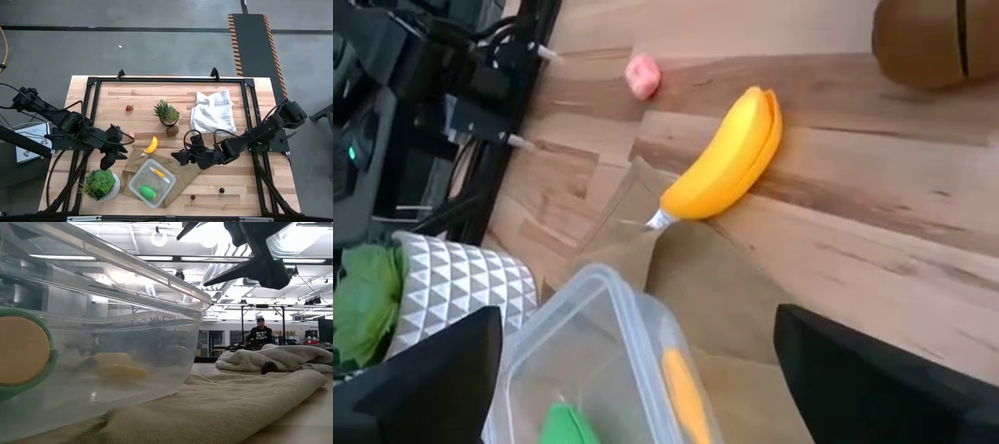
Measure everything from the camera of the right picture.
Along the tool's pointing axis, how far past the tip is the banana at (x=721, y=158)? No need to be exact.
Projected onto the approach axis, the distance from the fingertips to the banana at (x=721, y=158) comes to 0.17 metres.
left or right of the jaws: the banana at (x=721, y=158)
The banana at (x=721, y=158) lies to the gripper's right.
